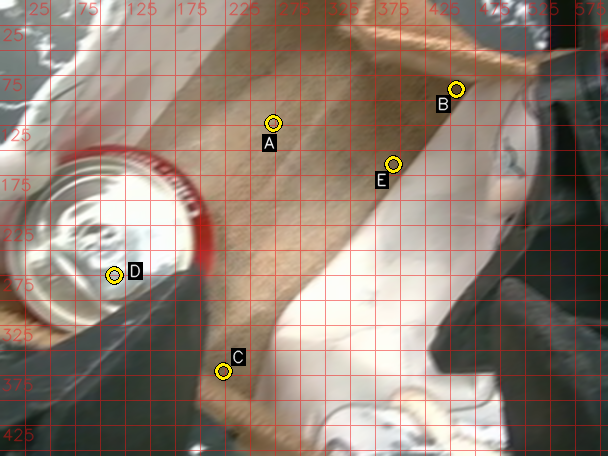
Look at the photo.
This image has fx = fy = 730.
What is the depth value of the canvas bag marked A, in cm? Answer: ~33.9 cm
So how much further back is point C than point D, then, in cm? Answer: ~10.8 cm
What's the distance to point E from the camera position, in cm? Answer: ~34.4 cm
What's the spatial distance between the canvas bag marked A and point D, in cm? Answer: ~13.9 cm
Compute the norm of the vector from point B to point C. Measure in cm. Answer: ~17.1 cm
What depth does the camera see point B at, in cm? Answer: ~34.6 cm
